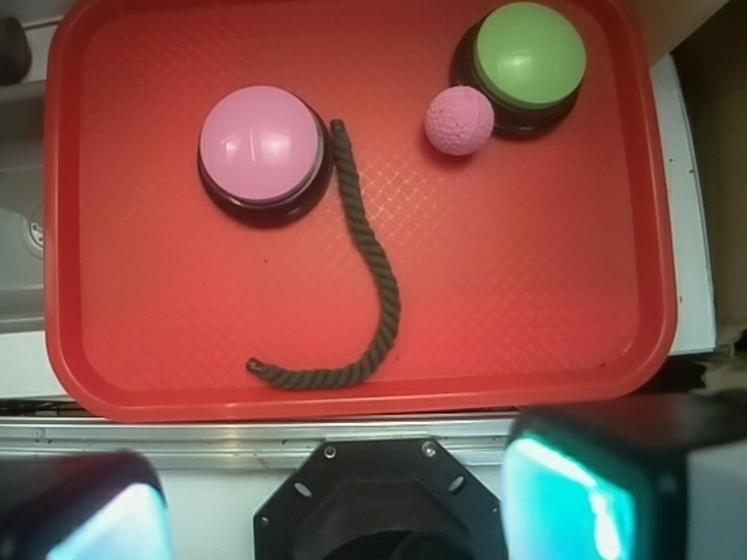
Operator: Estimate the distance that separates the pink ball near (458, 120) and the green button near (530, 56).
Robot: 6.2 centimetres
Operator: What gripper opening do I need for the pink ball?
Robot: 4.3 centimetres
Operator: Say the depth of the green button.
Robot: 27.0 centimetres
